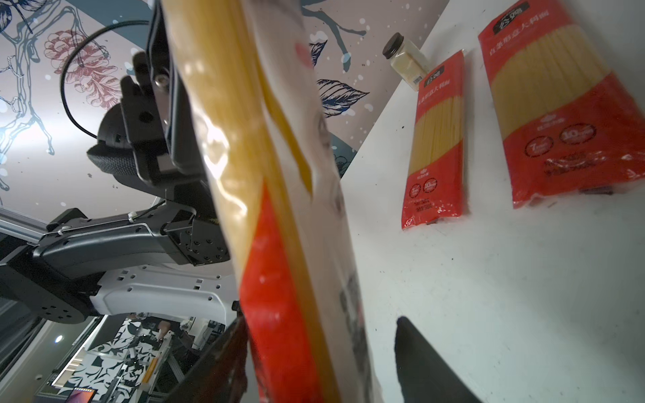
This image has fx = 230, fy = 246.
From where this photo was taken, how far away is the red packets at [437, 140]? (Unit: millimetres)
330 mm.

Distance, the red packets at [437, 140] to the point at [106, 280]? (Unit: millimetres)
500 mm.

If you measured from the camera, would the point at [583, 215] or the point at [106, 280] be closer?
The point at [583, 215].

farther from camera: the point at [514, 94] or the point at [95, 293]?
The point at [95, 293].

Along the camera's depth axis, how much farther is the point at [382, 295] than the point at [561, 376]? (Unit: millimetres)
161 mm.

